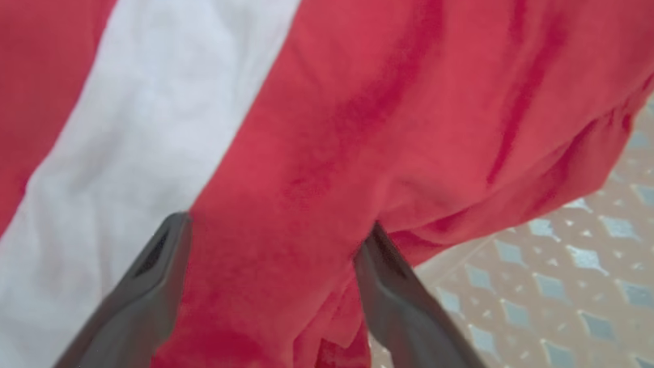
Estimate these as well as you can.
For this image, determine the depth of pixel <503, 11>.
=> 92 millimetres
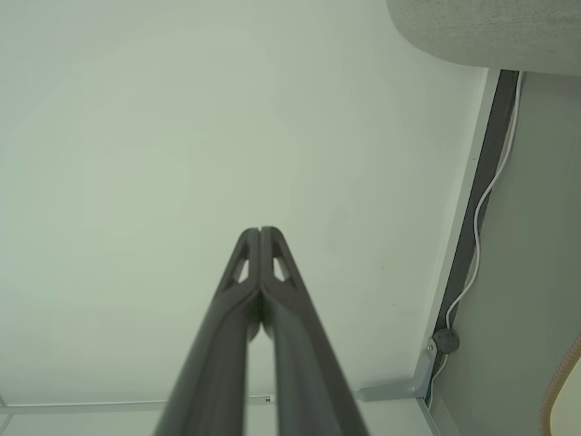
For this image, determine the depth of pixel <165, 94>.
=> 518 millimetres
